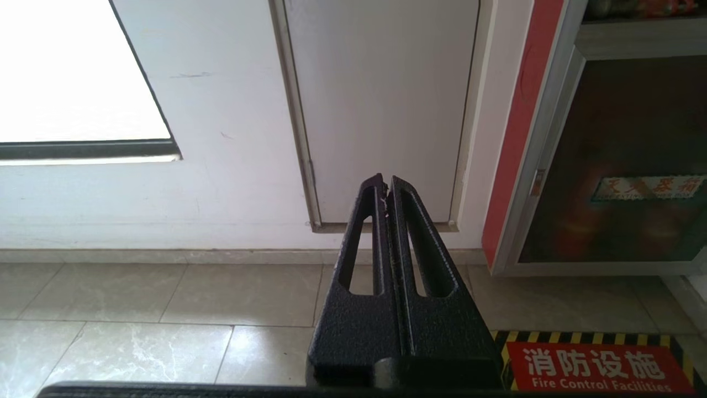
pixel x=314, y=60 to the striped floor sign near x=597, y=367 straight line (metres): 1.29
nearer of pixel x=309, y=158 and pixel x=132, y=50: pixel x=132, y=50
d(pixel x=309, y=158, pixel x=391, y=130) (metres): 0.30
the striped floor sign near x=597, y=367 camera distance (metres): 1.12
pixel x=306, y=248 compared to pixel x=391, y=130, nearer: pixel x=391, y=130
